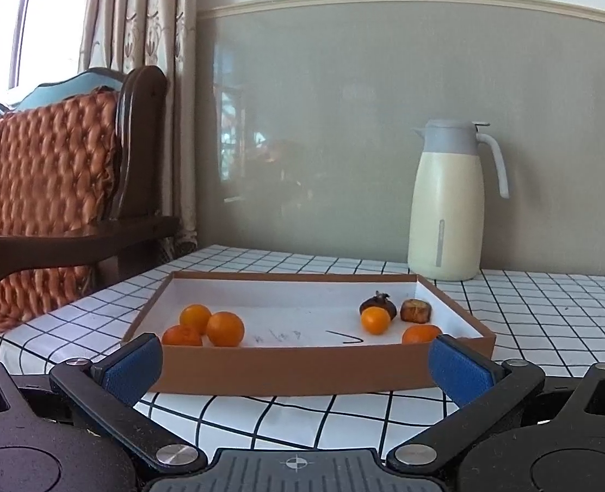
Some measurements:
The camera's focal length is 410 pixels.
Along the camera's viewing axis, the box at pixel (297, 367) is 331 mm out.
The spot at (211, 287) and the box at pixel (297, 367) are 235 mm apart.
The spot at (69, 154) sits 798 mm from the camera.
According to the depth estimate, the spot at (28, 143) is 853 mm from the camera.
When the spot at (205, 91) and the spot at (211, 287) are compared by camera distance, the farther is the spot at (205, 91).
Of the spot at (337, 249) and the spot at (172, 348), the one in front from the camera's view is the spot at (172, 348).
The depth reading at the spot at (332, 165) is 857 mm.
